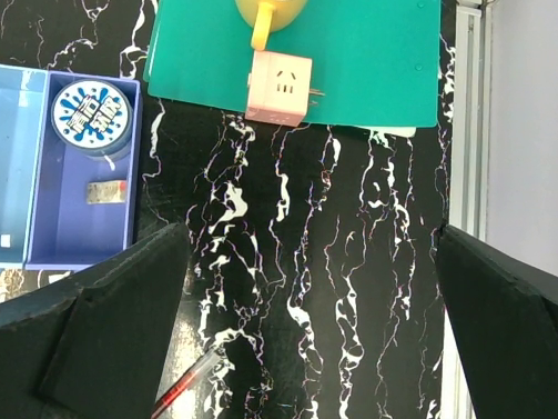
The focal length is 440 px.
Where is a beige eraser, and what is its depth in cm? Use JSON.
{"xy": [105, 192], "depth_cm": 40.5}
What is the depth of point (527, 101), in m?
0.534
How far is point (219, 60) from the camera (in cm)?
47.7
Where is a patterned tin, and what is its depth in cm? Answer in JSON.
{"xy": [92, 116], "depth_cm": 37.3}
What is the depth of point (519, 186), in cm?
53.6
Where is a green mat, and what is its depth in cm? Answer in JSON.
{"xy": [375, 29], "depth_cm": 50.7}
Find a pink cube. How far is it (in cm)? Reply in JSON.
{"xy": [279, 87], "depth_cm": 42.9}
